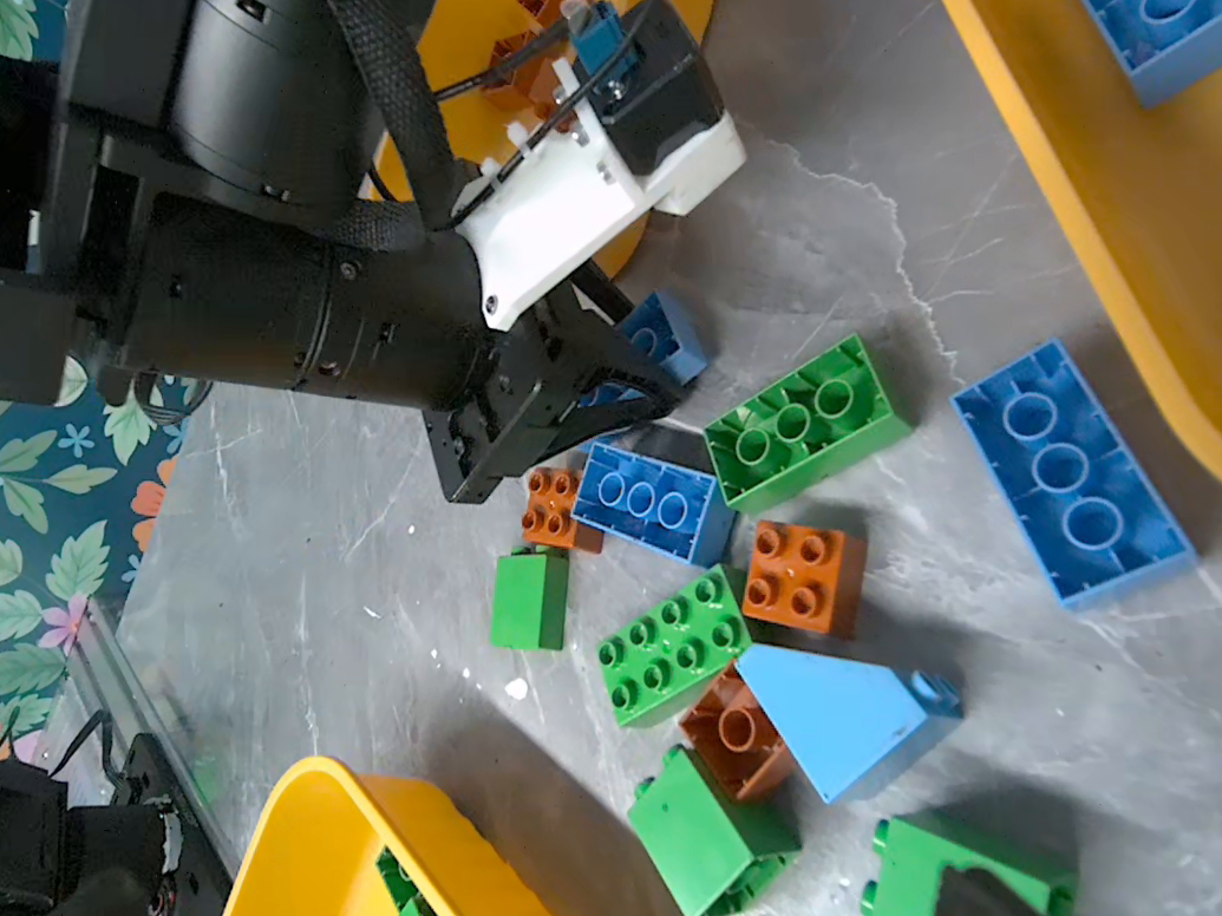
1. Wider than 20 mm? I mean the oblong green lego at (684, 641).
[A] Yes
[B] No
[A]
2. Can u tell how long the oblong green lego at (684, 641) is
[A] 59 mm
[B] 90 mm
[A]
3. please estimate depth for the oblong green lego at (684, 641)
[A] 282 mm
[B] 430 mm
[A]
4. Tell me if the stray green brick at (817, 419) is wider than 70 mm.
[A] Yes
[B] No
[B]
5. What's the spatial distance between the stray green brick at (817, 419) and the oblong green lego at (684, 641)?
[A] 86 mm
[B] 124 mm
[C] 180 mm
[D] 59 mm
[A]
